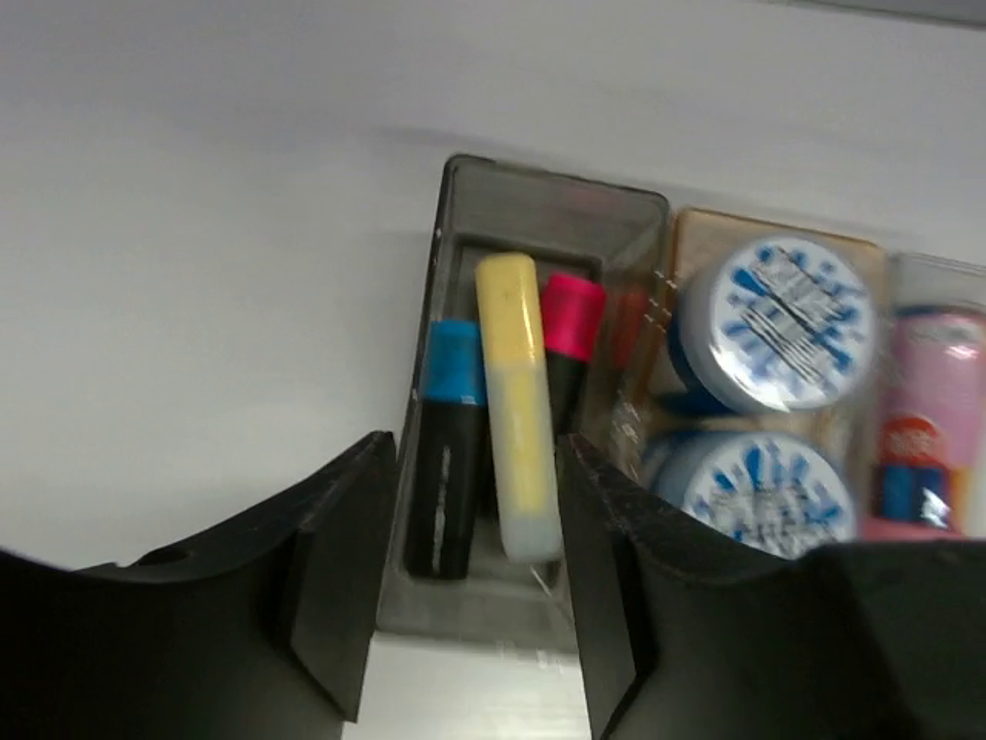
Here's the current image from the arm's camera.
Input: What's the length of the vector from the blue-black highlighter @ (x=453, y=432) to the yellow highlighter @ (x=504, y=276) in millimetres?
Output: 64 mm
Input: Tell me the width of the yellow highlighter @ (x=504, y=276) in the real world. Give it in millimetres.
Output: 23 mm
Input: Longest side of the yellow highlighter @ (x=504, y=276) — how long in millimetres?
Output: 118 mm
